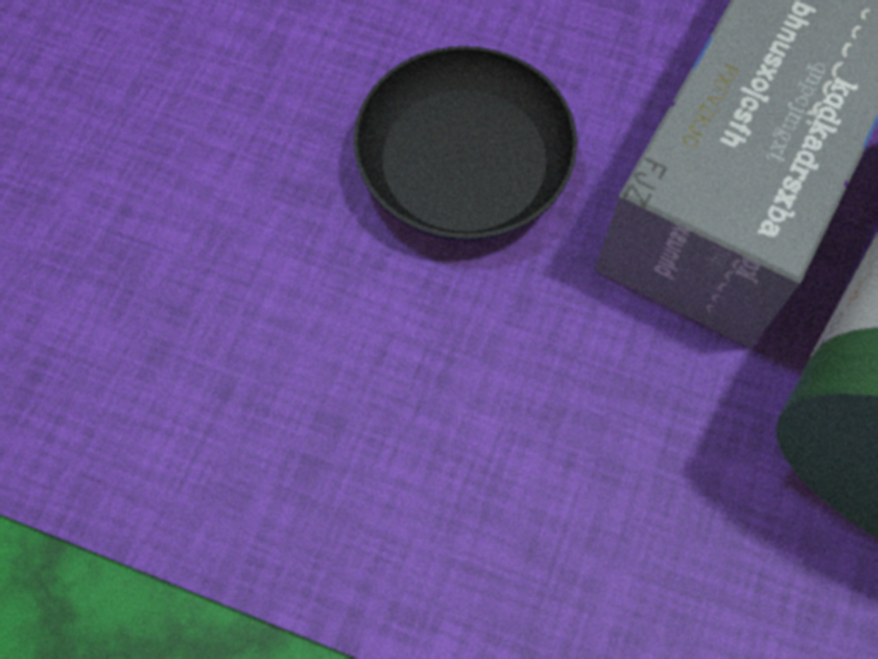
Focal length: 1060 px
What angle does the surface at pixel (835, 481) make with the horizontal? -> approx. 90 deg
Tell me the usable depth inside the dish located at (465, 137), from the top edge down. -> approx. 0.4 inches
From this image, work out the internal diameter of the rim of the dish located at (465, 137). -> approx. 2.0 inches
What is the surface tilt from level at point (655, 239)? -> approx. 90 deg
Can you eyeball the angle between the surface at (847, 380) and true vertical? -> approx. 31 deg
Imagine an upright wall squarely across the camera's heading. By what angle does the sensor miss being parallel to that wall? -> approx. 68 deg
